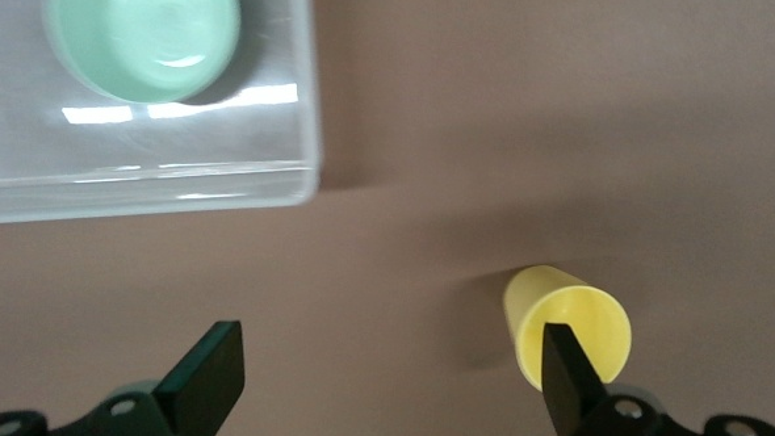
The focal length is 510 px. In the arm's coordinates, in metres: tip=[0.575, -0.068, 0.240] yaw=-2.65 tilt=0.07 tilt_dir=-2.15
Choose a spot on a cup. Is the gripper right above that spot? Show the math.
Cup: at (544, 296)
Going straight down, the gripper lands at: (392, 224)
Gap right in the picture ≈ 0.098 m
Gap up in the picture ≈ -0.037 m
Picture right, in the arm's axes = (cos(yaw), sin(yaw)) = (cos(-2.65), sin(-2.65)) = (-0.882, -0.472)
Picture up, in the arm's axes = (-sin(yaw), cos(yaw)) = (0.472, -0.882)
Move = gap right * picture right + gap up * picture up = 0.098 * (-0.882, -0.472) + (-0.037) * (0.472, -0.882) = (-0.104, -0.014) m
Goal = tip + move = (0.575, -0.068) + (-0.104, -0.014) = (0.471, -0.082) m
Length of the move = sqrt((-0.104)^2 + (-0.014)^2) = 0.105 m
Lined up (within 0.02 m)? 0.105 >= 0.02, so no
